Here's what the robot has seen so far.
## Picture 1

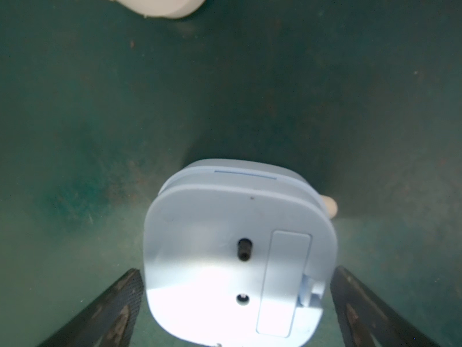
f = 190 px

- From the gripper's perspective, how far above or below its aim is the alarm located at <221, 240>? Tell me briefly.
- You need 2.2 centimetres up.
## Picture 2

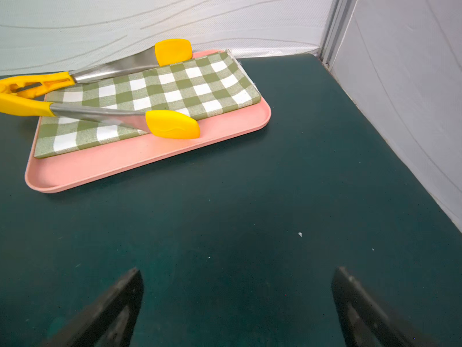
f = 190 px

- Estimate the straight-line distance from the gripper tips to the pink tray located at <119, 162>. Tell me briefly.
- It's 21.9 centimetres.
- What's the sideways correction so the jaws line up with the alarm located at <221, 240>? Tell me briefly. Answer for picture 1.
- Probably 0.5 centimetres to the left.
